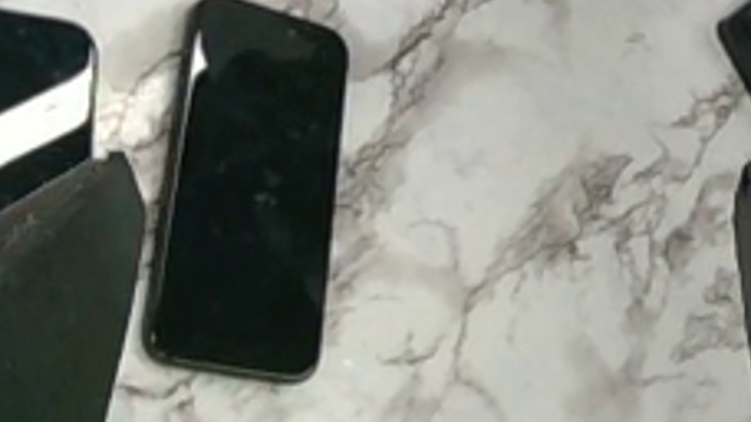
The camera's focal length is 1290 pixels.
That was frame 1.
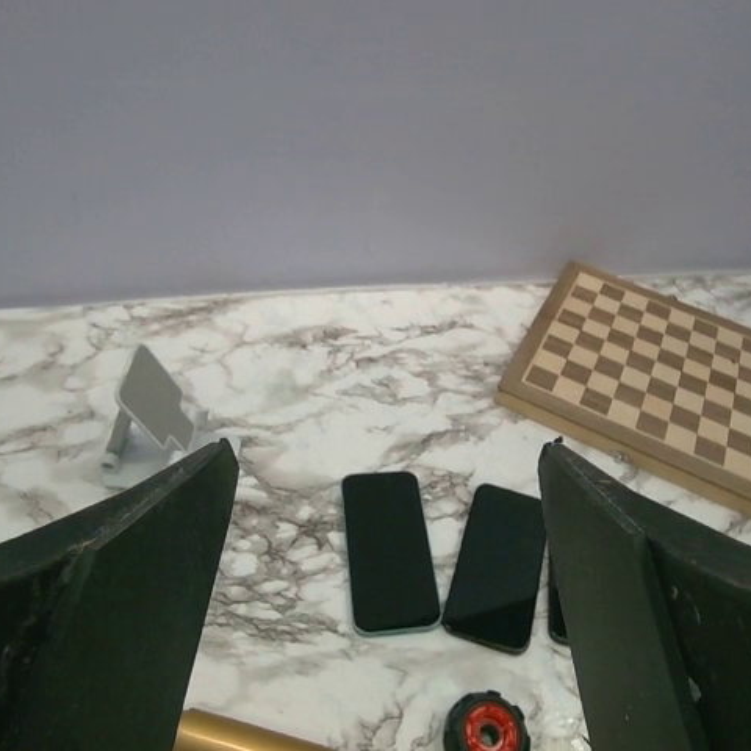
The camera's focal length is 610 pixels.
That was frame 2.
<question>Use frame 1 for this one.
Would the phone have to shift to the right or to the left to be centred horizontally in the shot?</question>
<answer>right</answer>
